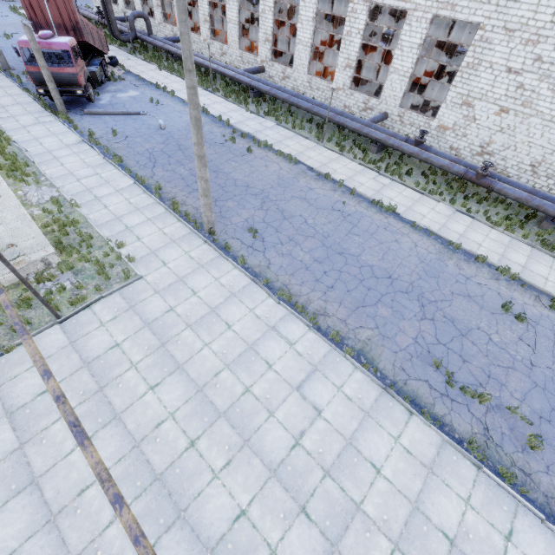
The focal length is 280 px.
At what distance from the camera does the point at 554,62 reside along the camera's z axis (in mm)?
14773

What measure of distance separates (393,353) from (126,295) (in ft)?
32.1

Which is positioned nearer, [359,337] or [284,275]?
[359,337]

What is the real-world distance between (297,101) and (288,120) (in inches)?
70.6

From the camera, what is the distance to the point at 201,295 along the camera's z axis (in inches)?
412

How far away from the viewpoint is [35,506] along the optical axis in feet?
20.7

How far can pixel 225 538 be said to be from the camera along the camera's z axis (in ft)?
20.6

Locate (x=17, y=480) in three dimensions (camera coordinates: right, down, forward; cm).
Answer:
(-617, 483, 659)

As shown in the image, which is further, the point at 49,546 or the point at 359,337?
the point at 359,337

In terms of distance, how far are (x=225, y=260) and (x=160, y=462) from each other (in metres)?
7.20

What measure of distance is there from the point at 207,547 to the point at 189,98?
38.9 ft

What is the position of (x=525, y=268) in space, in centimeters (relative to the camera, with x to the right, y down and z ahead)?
(1171, -43, 1308)

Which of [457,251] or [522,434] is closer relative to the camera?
[522,434]

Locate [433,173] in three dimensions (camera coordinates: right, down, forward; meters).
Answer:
(10.13, -6.75, 18.06)

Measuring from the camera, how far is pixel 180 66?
1130 inches

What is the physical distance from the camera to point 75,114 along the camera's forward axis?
1945 centimetres

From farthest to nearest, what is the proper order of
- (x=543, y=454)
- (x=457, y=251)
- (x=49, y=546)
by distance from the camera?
1. (x=457, y=251)
2. (x=543, y=454)
3. (x=49, y=546)

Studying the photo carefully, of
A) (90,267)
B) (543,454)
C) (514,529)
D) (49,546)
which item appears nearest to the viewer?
(49,546)

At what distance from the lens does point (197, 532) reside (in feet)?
20.6

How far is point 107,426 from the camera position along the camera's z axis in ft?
24.5

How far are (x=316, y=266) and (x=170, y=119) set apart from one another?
55.0 ft

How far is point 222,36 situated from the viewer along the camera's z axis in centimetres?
3200

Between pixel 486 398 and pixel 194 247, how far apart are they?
11.8 meters
